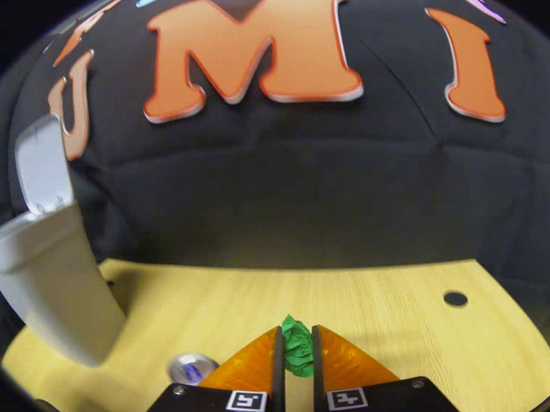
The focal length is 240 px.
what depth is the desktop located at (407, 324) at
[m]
0.299 m, roughly.
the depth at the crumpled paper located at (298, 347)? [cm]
That's 11.5 cm.
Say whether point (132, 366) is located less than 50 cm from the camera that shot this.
Yes
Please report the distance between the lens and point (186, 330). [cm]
It's about 34.7 cm away.
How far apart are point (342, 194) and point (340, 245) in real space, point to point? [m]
Roughly 0.124 m in a straight line.
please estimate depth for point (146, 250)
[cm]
Maybe 52.2 cm.
